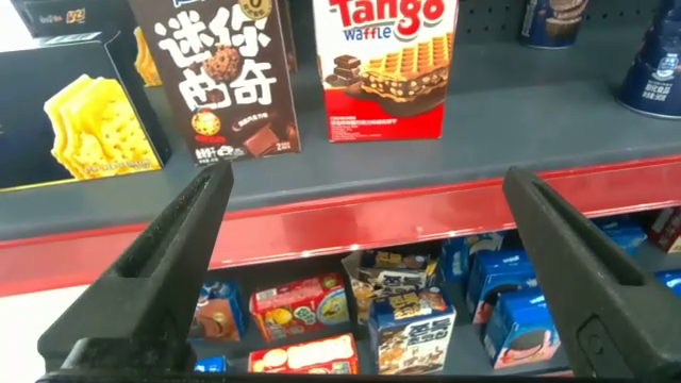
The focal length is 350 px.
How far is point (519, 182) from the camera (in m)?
0.111
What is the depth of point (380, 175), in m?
0.267
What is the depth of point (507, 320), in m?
0.497
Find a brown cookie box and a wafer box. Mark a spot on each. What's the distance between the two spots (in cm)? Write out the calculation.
Brown cookie box: at (218, 75), depth ≈ 24.6 cm
Wafer box: at (388, 64), depth ≈ 26.2 cm
Gap in the image plane ≈ 12.3 cm
Depth gap = 26.2 - 24.6 = 1.6 cm
Total distance = √(gap in the image plane² + depth gap²) = √(12.3² + 1.6²) = 12.4 cm
